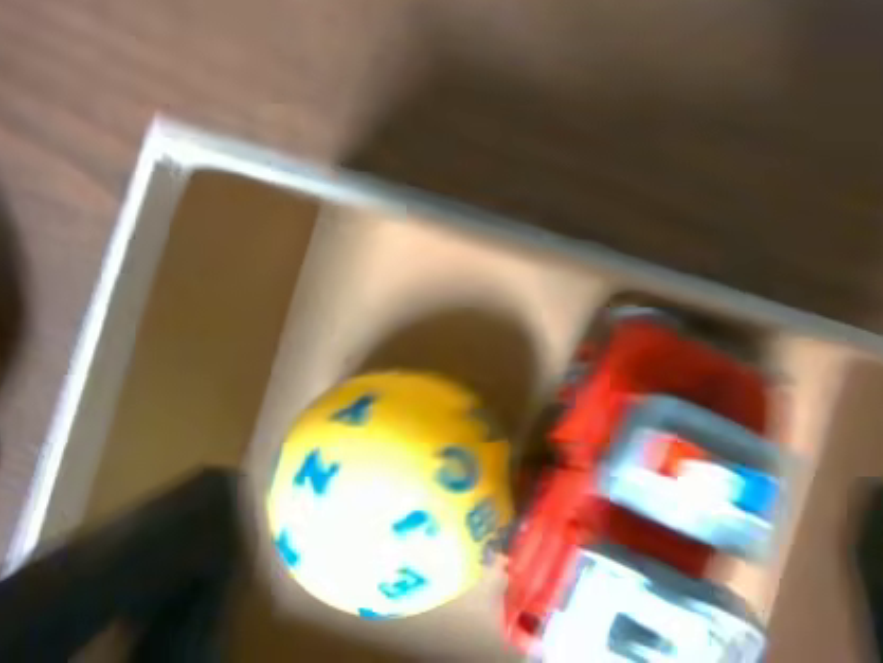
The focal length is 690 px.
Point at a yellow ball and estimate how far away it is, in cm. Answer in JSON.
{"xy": [388, 505], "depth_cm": 17.6}
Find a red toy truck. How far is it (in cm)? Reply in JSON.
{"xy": [653, 486], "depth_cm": 16.7}
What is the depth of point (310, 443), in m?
0.183
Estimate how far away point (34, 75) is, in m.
0.235
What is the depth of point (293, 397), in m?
0.234
